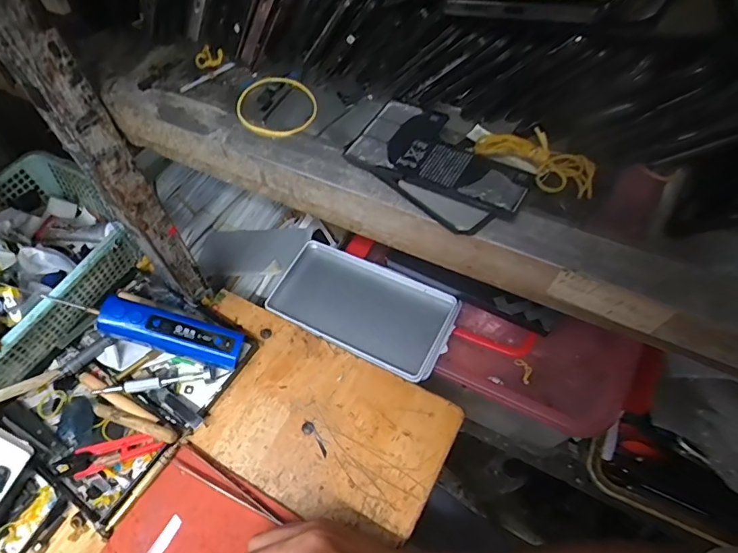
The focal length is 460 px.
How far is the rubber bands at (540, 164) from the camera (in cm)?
22.4
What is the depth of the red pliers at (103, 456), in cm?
40.6
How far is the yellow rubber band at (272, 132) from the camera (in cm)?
28.6
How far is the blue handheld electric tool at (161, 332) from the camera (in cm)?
42.6
